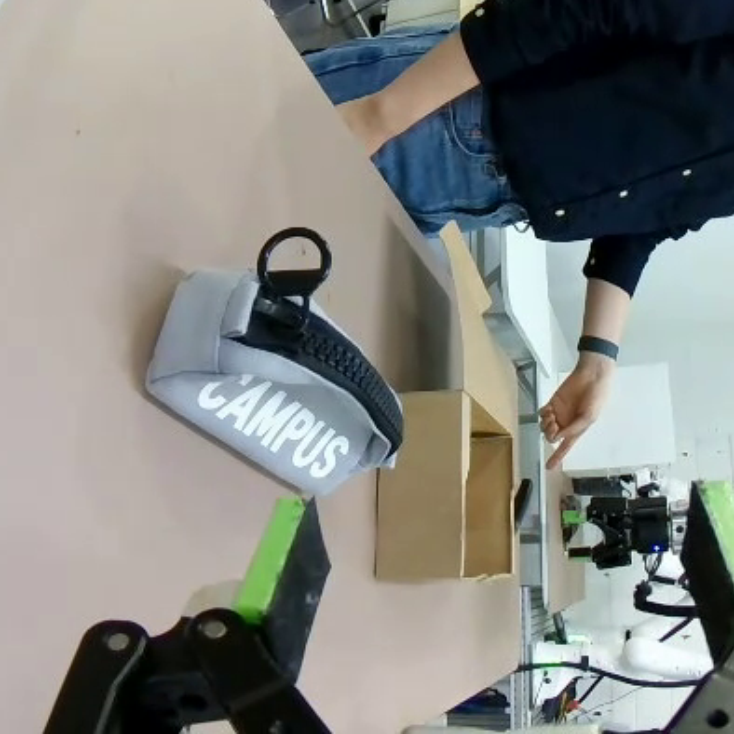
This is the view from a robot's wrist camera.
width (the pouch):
0.108 metres.
